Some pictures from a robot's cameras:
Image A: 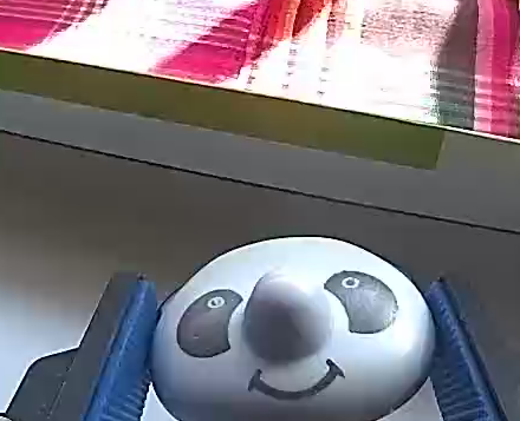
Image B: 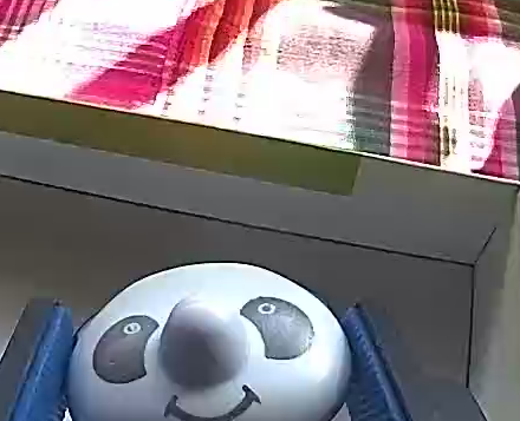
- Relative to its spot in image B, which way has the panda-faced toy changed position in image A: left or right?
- Right.
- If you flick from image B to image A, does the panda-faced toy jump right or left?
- Right.
